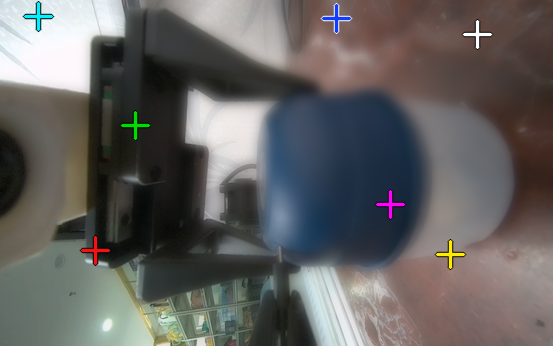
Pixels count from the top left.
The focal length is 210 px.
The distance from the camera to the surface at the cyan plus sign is 48.0 cm.
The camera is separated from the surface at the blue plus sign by 27.2 cm.
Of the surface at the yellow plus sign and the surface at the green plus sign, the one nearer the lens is the surface at the green plus sign.
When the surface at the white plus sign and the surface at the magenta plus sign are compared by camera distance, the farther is the surface at the white plus sign.
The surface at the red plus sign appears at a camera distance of 10.1 cm.
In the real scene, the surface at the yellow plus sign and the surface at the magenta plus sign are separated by 8.8 cm, point to point.
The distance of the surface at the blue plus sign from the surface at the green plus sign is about 27.7 cm.
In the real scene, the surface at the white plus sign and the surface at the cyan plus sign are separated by 76.5 cm, point to point.
